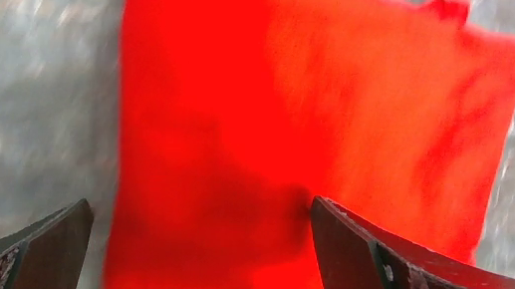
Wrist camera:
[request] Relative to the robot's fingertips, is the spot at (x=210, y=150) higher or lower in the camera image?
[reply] Higher
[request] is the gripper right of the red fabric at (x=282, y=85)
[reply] No
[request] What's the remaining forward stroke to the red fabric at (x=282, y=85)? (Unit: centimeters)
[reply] 3.9
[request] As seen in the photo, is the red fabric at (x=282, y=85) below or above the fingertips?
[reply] Above
